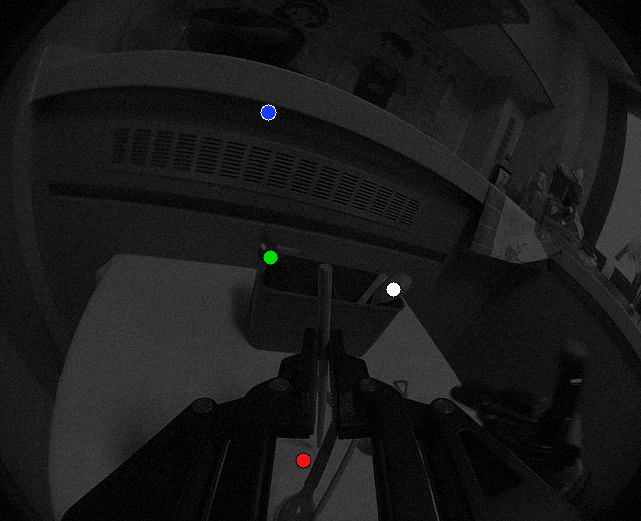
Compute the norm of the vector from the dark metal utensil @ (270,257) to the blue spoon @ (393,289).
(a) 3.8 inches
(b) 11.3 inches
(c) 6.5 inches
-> c
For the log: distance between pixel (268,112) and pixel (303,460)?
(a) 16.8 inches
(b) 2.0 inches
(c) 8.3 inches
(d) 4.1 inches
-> a
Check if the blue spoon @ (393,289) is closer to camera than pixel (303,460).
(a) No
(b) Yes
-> a
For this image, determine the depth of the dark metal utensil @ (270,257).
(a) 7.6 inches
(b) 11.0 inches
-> b
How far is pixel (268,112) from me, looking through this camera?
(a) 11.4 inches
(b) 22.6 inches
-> a
